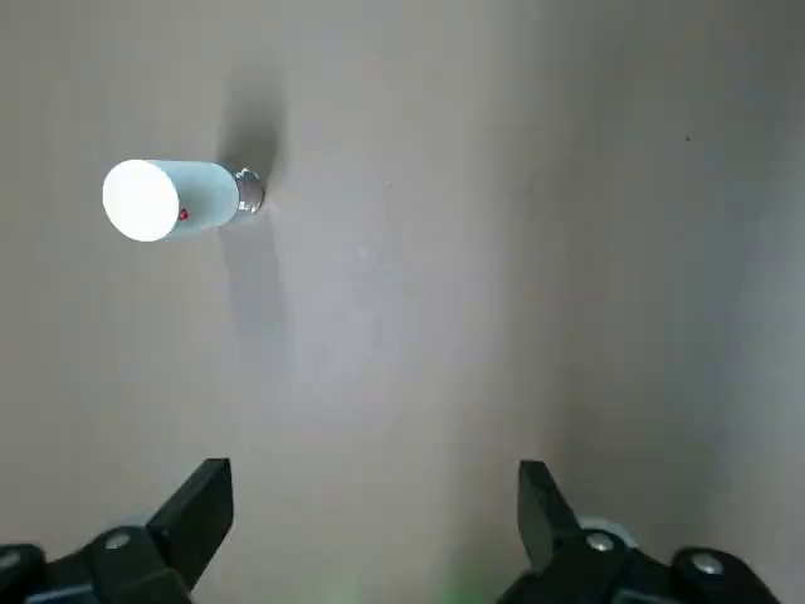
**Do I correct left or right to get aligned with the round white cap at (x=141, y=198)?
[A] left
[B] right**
A

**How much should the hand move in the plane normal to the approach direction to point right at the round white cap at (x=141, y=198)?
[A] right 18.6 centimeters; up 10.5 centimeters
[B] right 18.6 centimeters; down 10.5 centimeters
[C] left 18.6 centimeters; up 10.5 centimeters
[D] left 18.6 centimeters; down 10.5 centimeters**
C

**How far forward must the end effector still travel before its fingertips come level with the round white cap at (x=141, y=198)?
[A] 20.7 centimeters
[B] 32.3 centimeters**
A

